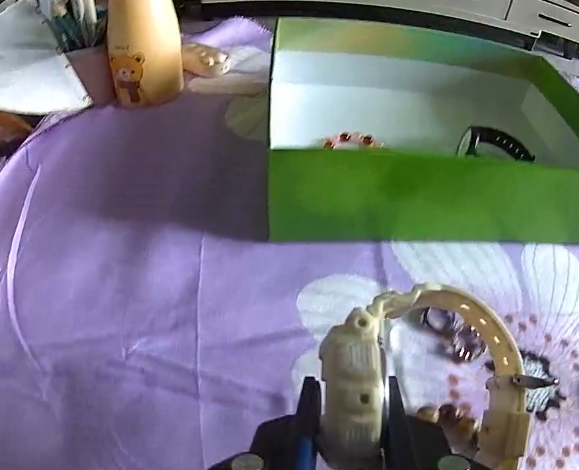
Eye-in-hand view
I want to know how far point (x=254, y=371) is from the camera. Depth: 19.7 cm.
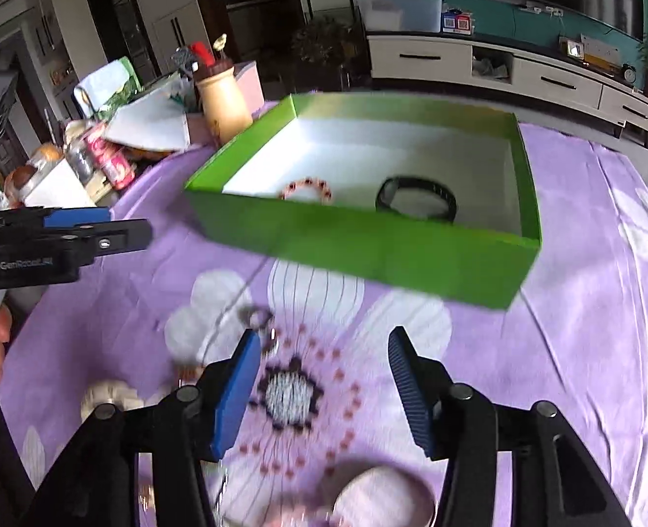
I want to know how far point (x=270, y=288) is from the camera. Depth: 24.5 cm.
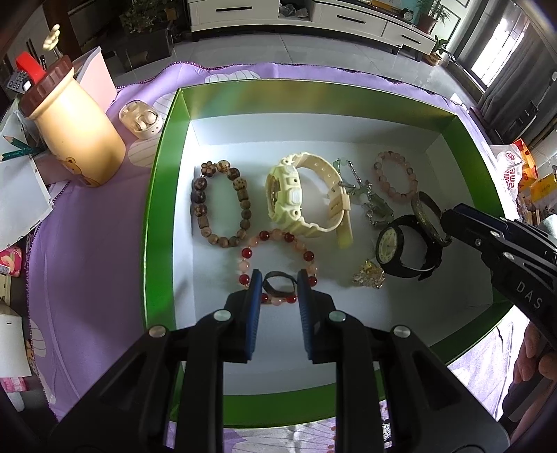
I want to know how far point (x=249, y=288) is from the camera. Depth: 10.2 cm.
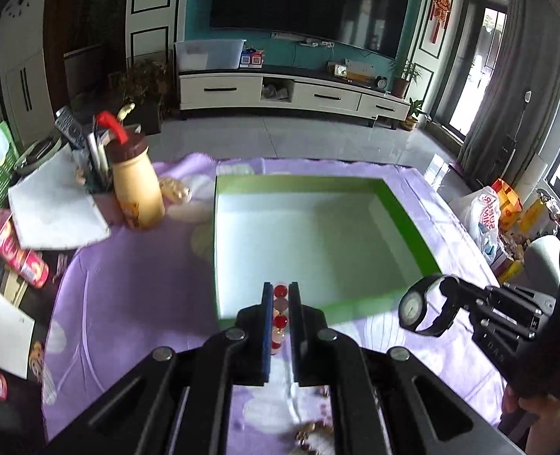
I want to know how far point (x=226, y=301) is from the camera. Depth: 27.0 cm.
